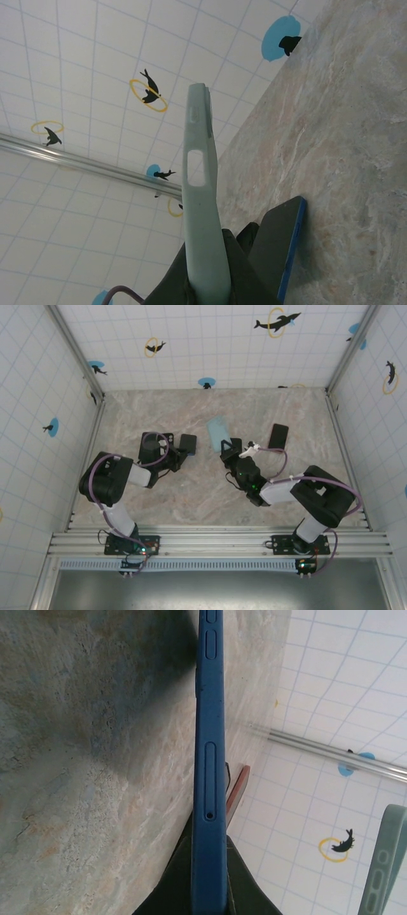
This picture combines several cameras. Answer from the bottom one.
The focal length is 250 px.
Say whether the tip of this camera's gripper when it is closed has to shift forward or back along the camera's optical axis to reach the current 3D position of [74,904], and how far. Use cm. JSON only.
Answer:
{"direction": "forward", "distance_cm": 2.3}

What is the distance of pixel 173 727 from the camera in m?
0.154

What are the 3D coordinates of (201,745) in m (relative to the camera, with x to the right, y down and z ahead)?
(0.000, -0.006, 0.074)

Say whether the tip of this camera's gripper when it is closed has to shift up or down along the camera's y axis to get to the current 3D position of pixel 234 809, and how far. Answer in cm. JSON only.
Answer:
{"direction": "down", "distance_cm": 6.0}

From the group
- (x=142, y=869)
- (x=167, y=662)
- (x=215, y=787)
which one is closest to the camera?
(x=215, y=787)

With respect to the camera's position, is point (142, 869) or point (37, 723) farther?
point (142, 869)

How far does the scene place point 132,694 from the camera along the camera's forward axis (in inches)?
4.21

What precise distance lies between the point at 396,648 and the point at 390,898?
2.097 ft

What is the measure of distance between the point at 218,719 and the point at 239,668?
18.5cm

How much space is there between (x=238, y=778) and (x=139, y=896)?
321 mm

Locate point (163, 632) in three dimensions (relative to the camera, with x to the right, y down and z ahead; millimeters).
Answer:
(-18, -59, 112)

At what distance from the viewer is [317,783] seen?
800 millimetres

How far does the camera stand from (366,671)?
49.6 centimetres

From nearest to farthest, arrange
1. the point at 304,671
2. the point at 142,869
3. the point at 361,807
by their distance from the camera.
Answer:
the point at 142,869 < the point at 304,671 < the point at 361,807

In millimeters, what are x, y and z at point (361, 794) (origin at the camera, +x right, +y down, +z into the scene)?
(493, 94, 768)

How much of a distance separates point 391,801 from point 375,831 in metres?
0.109

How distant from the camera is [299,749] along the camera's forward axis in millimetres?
840

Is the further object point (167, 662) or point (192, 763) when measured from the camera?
point (192, 763)

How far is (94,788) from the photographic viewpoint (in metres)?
0.104

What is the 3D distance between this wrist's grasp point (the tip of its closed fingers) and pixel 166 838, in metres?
0.123

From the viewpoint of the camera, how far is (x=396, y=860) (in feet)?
0.534

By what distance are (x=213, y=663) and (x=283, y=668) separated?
21.96 inches

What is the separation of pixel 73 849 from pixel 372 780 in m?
0.891

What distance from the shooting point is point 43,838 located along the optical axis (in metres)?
0.088

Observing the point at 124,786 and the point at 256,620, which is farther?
the point at 256,620

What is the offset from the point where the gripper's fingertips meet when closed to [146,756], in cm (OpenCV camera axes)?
(-3.2, -3.7, 4.0)

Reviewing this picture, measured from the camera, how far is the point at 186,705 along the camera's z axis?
6.35 inches
